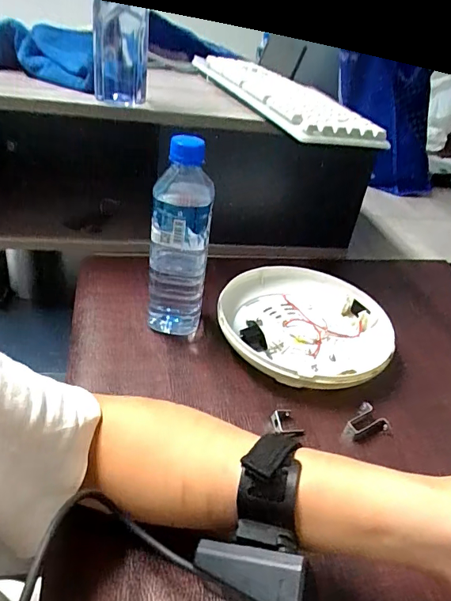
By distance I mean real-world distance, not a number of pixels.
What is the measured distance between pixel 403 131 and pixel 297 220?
631 millimetres

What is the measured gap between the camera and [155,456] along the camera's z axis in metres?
0.298

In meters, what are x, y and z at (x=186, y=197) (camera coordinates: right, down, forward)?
(-0.043, -0.112, 0.488)

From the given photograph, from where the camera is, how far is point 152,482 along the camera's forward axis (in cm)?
29.2

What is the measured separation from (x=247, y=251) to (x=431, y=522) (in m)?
0.495

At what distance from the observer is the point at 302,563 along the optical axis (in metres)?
0.248

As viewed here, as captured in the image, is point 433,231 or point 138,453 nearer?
point 138,453

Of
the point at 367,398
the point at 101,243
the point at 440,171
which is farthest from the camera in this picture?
the point at 440,171

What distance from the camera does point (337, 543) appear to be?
0.260 m

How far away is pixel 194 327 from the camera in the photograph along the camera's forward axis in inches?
20.53

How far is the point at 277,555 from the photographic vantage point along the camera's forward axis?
25.6 centimetres

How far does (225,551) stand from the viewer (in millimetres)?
267

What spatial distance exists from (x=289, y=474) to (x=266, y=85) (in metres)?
0.673

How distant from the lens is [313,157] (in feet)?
1.740

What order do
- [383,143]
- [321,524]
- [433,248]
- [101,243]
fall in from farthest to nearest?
[433,248]
[101,243]
[383,143]
[321,524]

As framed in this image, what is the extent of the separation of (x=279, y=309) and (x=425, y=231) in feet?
1.707

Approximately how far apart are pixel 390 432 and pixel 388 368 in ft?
0.226

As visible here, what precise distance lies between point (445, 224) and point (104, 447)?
871mm

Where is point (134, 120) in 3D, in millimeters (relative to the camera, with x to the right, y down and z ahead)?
(-116, -230, 573)

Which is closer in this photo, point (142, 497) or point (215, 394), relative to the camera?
point (142, 497)

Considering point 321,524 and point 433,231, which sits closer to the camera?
point 321,524

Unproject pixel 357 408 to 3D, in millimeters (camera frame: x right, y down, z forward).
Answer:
(134, 110, 457)

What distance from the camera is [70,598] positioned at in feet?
0.977
